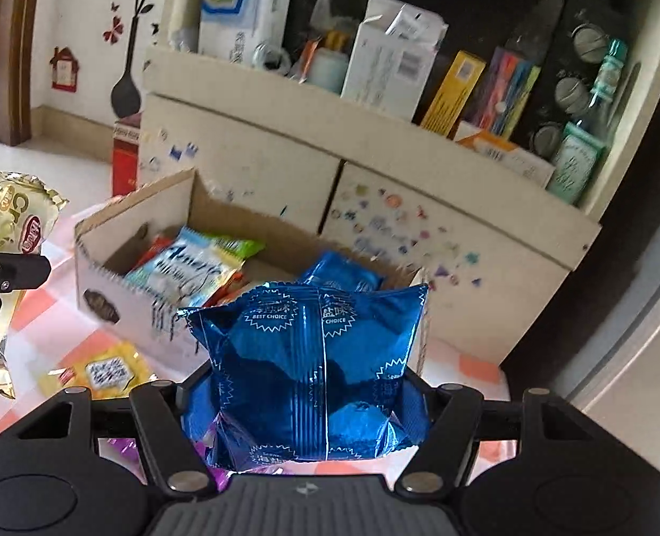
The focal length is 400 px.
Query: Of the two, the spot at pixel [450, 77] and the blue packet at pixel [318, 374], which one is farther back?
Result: the spot at pixel [450, 77]
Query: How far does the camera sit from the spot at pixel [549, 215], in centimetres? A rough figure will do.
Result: approximately 35 centimetres
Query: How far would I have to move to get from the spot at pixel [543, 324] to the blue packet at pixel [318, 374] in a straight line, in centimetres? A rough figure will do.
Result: approximately 48 centimetres
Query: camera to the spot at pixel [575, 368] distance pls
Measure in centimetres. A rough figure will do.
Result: approximately 40 centimetres
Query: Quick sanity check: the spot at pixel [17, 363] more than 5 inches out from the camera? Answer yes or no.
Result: yes
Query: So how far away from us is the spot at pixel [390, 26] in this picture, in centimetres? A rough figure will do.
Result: approximately 31 centimetres
